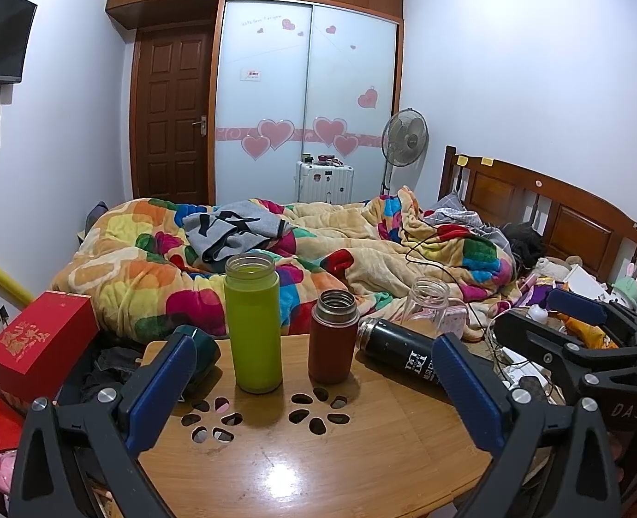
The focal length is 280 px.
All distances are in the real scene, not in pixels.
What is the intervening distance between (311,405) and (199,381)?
15.0 centimetres

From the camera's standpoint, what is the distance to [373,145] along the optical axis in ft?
7.61

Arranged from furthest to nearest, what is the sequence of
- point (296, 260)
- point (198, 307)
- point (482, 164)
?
point (482, 164) → point (296, 260) → point (198, 307)

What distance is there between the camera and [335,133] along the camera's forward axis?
7.209 feet

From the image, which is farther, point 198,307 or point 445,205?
point 445,205

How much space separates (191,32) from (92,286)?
274.8cm

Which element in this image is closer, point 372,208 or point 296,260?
point 296,260

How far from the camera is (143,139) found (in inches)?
88.16

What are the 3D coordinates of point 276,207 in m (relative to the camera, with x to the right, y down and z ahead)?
(-0.196, -0.241, 1.308)

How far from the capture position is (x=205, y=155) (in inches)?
98.19

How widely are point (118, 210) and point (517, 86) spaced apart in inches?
79.79

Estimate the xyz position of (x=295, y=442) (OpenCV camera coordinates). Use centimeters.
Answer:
(-2.6, 21.6, 28.3)

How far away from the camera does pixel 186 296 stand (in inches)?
22.96

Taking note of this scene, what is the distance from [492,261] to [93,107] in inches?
106.97

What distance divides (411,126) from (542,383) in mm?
1801

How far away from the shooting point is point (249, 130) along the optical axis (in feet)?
6.64

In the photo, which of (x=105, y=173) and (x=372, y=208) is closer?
(x=372, y=208)

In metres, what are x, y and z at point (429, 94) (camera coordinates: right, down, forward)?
(0.854, -1.255, 1.793)

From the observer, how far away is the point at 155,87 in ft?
6.73

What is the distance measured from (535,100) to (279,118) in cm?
181.6

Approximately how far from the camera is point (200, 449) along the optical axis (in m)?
0.25

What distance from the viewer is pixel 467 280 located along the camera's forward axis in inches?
33.63

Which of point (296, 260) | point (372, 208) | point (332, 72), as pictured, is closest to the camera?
point (296, 260)
